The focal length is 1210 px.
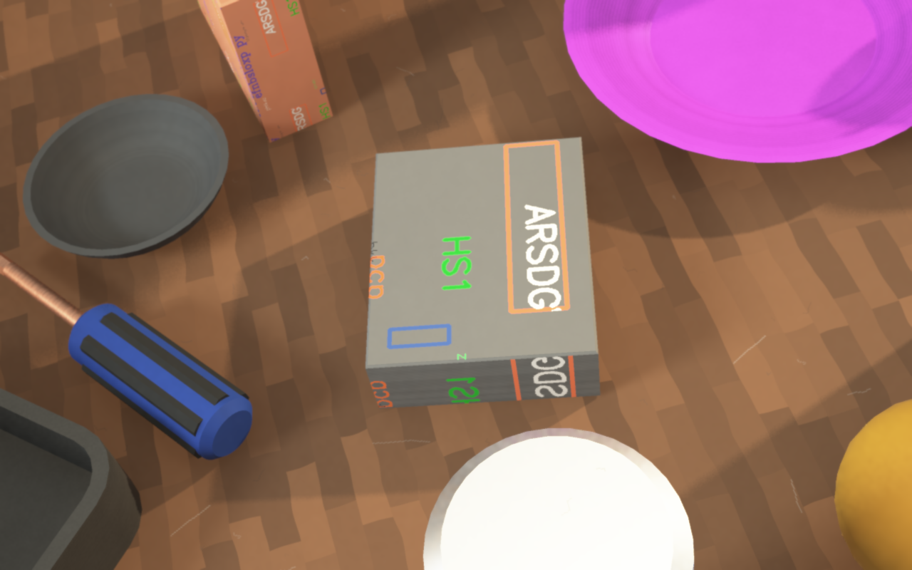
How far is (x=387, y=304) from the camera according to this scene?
0.402 metres

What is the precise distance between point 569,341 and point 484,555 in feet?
0.514

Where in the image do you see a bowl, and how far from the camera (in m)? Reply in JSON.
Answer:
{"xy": [126, 176], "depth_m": 0.482}

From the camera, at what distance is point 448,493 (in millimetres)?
245

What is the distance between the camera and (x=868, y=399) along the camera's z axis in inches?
15.42

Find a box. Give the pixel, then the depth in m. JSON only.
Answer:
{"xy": [481, 276], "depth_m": 0.404}

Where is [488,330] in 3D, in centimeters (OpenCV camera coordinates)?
(1.0, 1.5, 39.1)

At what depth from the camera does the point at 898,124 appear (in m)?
0.433

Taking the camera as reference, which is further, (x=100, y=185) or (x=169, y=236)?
(x=100, y=185)

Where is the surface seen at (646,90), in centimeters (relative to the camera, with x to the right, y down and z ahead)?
(7.3, -7.5, 46.5)

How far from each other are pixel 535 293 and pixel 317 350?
8.4 centimetres

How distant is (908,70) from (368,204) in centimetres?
20.9

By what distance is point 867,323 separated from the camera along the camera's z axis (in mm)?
408

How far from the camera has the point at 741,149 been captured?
1.431 ft

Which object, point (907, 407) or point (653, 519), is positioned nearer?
point (653, 519)

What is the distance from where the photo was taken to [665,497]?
0.238 metres

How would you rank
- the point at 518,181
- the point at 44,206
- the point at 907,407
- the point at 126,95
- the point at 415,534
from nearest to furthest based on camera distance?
the point at 907,407 < the point at 415,534 < the point at 518,181 < the point at 44,206 < the point at 126,95

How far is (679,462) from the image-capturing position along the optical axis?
38.7 cm

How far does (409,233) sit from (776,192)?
0.449ft
